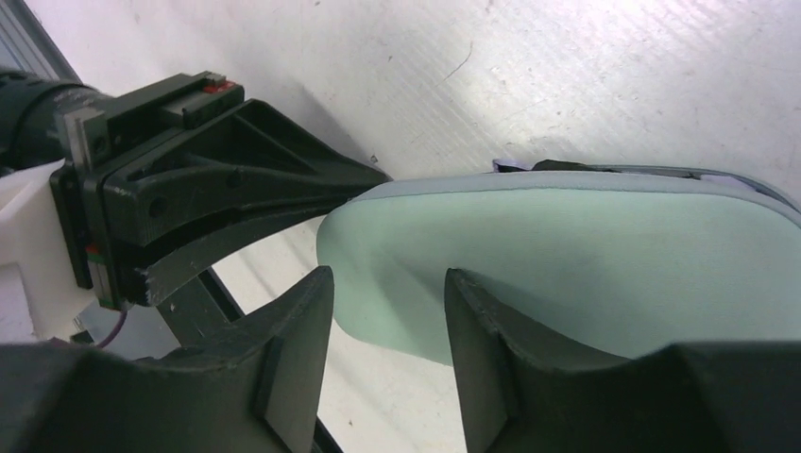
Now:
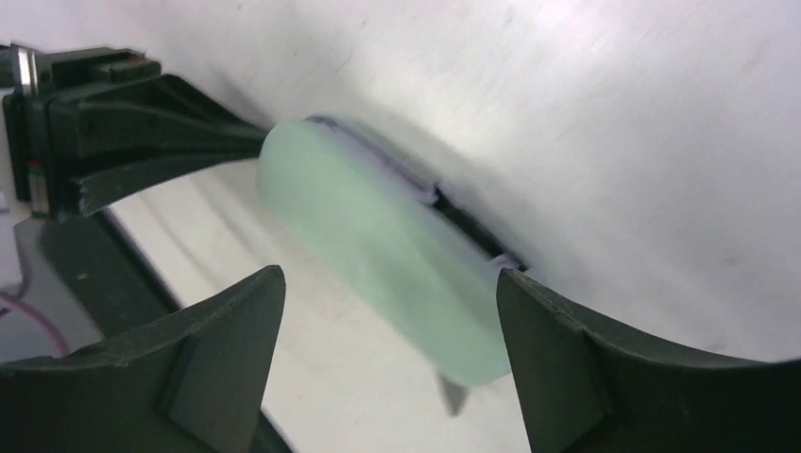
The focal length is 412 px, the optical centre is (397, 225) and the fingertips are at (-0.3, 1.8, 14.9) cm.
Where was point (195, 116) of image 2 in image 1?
[284, 158]
